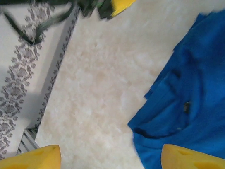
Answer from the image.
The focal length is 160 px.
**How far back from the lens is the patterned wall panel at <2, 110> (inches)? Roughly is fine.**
18 in

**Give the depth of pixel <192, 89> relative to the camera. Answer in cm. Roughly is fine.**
24 cm

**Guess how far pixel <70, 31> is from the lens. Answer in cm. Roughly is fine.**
52 cm

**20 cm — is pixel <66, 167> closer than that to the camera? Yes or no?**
no

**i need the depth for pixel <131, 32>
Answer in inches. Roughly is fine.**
14 in

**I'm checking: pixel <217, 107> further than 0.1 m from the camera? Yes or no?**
yes

